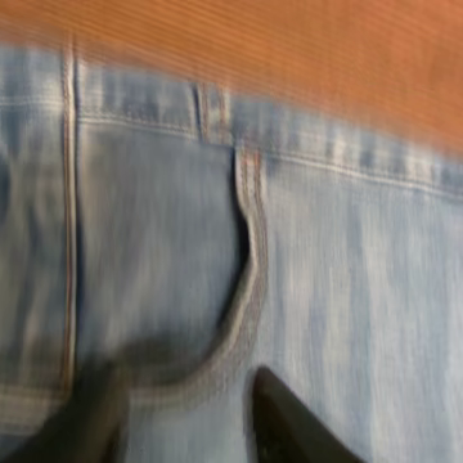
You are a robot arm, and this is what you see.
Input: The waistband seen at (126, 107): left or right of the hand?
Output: Left
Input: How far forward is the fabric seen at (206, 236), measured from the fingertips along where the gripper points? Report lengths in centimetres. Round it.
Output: Around 7 centimetres
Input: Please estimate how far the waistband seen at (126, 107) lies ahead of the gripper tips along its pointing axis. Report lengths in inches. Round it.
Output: Around 4 inches
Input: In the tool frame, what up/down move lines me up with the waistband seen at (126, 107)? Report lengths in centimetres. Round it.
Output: Up: 5 centimetres
